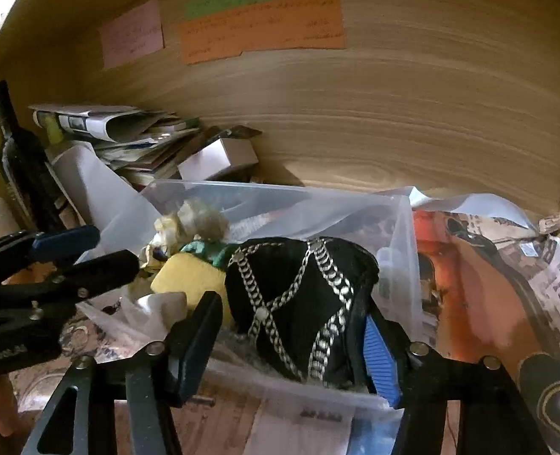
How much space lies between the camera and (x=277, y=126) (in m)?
0.302

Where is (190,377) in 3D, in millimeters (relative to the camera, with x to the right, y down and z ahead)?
(-28, 46, 68)

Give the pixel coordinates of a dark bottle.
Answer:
[26, 165]

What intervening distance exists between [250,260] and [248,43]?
25.0 centimetres

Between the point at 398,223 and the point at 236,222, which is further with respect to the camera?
the point at 236,222

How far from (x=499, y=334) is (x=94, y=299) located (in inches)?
13.03

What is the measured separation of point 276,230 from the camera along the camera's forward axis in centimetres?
27.2

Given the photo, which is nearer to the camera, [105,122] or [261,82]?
[105,122]

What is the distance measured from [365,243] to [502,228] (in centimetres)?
21.4

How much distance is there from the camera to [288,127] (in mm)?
298

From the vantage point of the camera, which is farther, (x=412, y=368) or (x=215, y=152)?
(x=215, y=152)

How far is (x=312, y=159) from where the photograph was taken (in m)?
0.314

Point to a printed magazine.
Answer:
(526,292)

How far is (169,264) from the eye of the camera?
17.1 centimetres

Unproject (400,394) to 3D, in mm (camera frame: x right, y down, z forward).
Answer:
(35, 48, 58)

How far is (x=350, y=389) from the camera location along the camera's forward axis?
0.323 ft

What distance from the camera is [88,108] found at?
235 millimetres

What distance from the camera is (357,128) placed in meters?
0.271
